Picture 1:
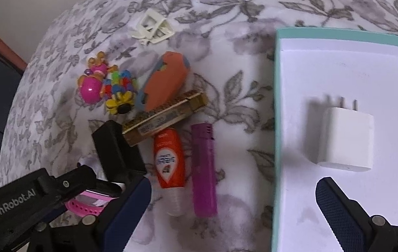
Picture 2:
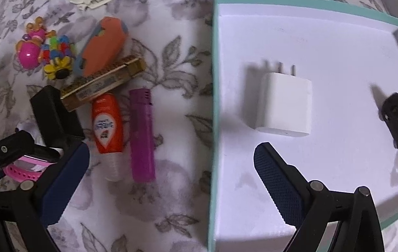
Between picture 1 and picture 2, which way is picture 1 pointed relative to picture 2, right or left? Left
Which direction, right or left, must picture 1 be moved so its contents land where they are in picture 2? Left
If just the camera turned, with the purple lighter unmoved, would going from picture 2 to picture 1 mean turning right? No
